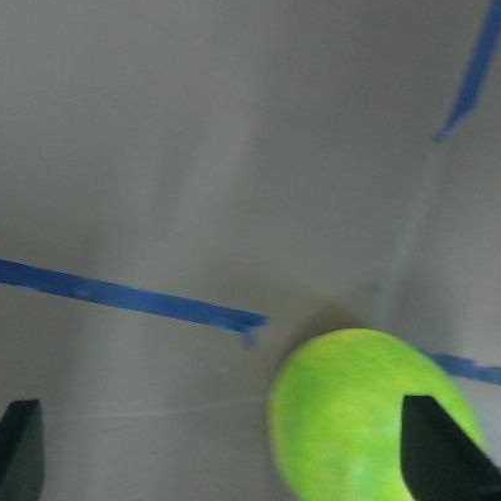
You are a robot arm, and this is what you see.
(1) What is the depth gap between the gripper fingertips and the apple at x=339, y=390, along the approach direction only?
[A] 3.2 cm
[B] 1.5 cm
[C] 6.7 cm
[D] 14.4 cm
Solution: [C] 6.7 cm
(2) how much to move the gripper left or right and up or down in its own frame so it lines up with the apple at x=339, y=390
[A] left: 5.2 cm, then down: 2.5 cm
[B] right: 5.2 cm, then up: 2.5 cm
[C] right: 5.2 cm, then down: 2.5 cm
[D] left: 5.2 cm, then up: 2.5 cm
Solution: [C] right: 5.2 cm, then down: 2.5 cm
